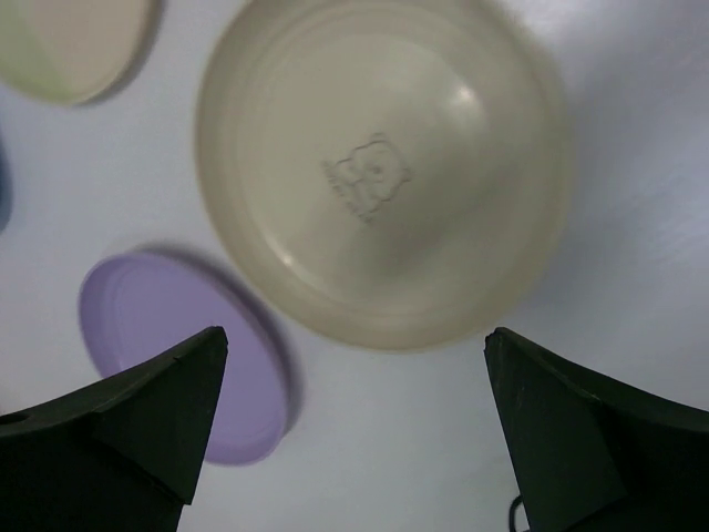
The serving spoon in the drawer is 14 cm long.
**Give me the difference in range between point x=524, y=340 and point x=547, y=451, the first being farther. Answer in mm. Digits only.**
23

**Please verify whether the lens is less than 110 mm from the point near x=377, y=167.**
Nope

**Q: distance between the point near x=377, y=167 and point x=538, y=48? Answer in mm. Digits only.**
92

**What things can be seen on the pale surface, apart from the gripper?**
A large beige round dish, a purple oval dish, part of a green and beige round item, a bit of something dark blue-grey, and a small black loop.

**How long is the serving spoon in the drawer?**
14 cm

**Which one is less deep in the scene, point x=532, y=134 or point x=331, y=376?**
point x=532, y=134

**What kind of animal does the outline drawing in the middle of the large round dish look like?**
Bear

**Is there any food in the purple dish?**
No, none is visible.

